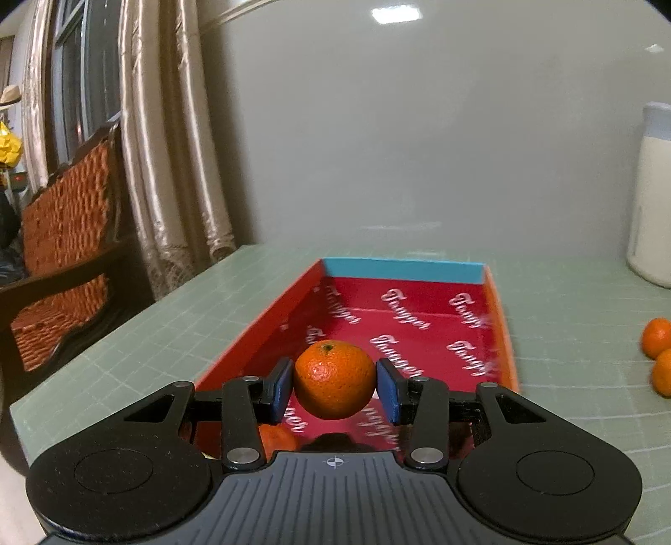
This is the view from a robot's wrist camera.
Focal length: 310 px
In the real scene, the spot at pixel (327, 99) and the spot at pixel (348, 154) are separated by 11.0 cm, point to point.
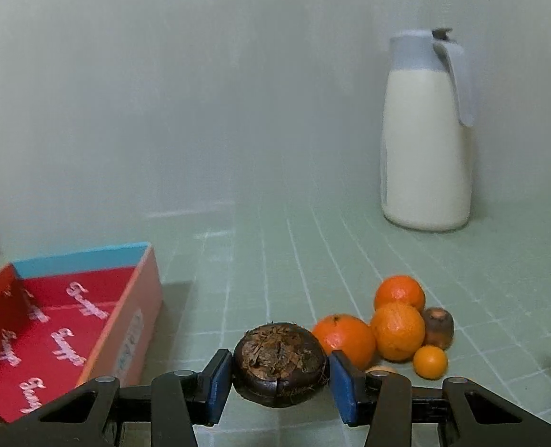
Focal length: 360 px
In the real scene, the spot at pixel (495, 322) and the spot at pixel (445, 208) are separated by 20.5 cm, point to point.
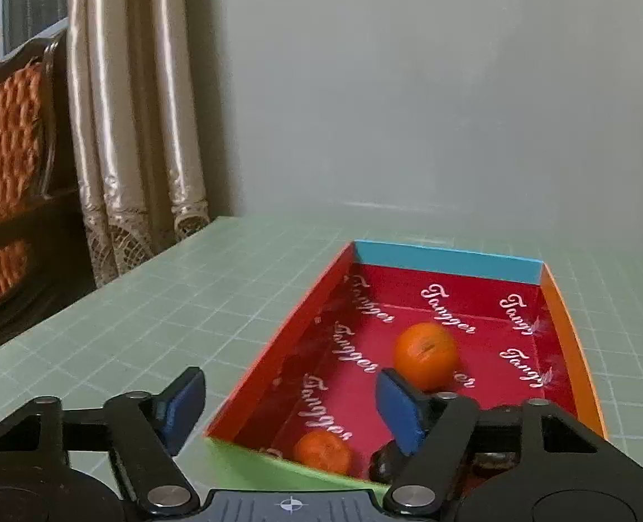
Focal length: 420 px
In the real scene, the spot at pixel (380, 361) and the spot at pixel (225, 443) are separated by 16.0 cm, point to point.
